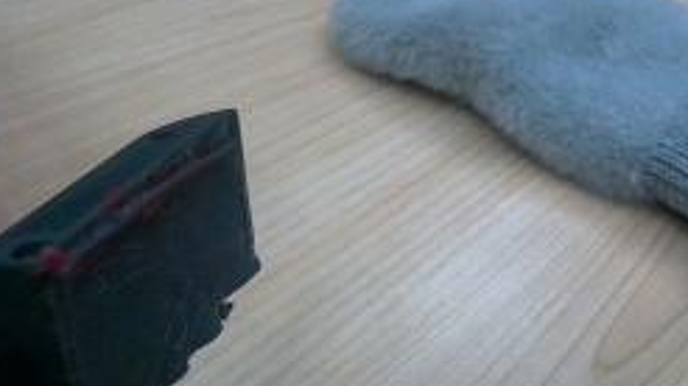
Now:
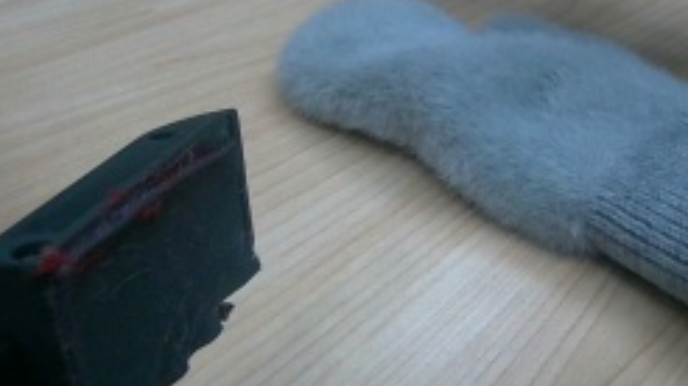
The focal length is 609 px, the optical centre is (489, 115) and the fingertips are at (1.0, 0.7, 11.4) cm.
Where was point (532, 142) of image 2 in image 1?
[590, 91]
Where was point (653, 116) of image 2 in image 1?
out of view
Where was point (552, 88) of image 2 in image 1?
[608, 37]
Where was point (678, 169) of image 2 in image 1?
out of view
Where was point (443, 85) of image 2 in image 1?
[499, 32]
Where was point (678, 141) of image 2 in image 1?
out of view
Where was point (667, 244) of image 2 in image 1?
out of view
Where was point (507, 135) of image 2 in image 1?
[564, 83]
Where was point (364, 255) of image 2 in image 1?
[421, 199]
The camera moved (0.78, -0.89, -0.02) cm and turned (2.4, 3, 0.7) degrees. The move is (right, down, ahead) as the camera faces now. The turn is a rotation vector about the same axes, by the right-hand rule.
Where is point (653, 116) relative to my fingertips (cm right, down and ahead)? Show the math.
Match in image 1: out of view, so can't triangulate
Depth by eye ≈ 20.1 cm
Right of the camera = (x − centre x) × depth ÷ focal length = (653 − 489) × 20.1 ÷ 609 = 5.4 cm
Down from the camera = (y − centre y) × depth ÷ focal length = (116 − 115) × 20.1 ÷ 609 = 0.0 cm
Offset = (right, down, depth) − fingertips = (5.4, 0.0, 20.1) − (1.0, 0.7, 11.4) = (4.4, -0.7, 8.7) cm
Would the fingertips close on that exact spot? no
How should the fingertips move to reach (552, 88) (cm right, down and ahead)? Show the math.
Match in image 1: (608, 37)
Lens distortion: small
Without the rotation = (608, 37) rotated by (-2.4, -3, -0.7) degrees = (574, 62)
Disparity in y = 62 − 88 = -26 px
Pixels from centre = 62 − 115 = -53 px
Depth = (focal length × move down − pixels from centre × move ahead) ÷ disparity = (609 × (-0.89) − (-53) × (-0.02)) ÷ (-26) = (-542.01 − 1.06) ÷ (-26) = -543.07 ÷ (-26) = 20.9 cm
Right of the camera = (x − centre x) × depth ÷ focal length = (552 − 489) × 20.9 ÷ 609 = 2.2 cm
Down from the camera = (y − centre y) × depth ÷ focal length = (88 − 115) × 20.9 ÷ 609 = -0.9 cm
Offset = (right, down, depth) − fingertips = (2.2, -0.9, 20.9) − (1.0, 0.7, 11.4) = (1.2, -1.6, 9.5) cm
Would the fingertips close on that exact spot? no
